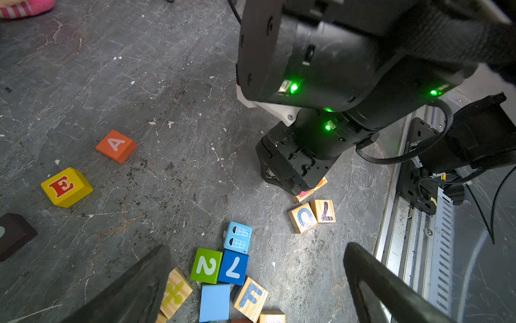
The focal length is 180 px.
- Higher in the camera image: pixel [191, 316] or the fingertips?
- the fingertips
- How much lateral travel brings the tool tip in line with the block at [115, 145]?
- 178 millimetres left
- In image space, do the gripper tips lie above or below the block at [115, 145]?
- below
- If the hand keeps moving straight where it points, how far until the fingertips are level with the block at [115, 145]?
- 144 millimetres
